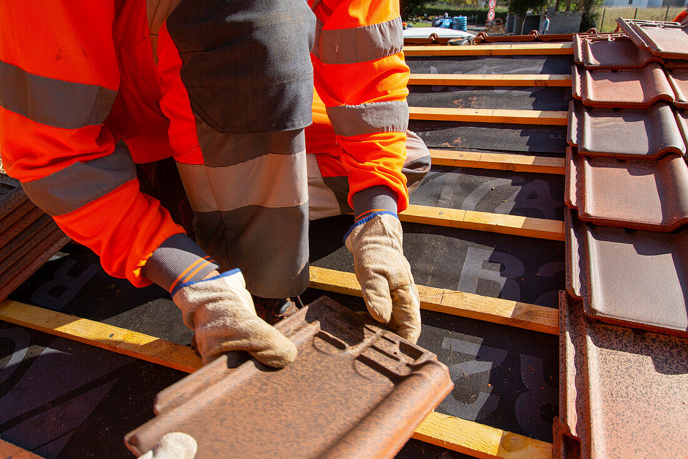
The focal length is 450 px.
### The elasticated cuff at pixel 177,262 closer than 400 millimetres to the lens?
no

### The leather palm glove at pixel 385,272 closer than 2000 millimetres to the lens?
yes

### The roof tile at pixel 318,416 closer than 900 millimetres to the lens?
yes

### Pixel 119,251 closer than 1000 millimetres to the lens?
yes

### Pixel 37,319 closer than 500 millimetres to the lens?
no

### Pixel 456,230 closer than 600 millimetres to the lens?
no

